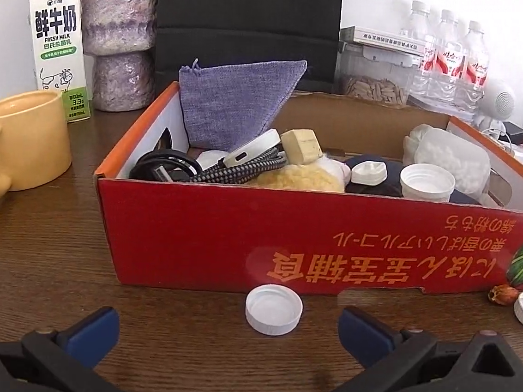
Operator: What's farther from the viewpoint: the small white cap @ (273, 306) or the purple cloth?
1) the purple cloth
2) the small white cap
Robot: 1
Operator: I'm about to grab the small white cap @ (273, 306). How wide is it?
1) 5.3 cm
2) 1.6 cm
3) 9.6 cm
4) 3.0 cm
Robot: 4
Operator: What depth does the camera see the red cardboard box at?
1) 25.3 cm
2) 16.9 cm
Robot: 2
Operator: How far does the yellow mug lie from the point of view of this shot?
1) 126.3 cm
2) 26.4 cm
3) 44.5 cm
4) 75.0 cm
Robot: 2
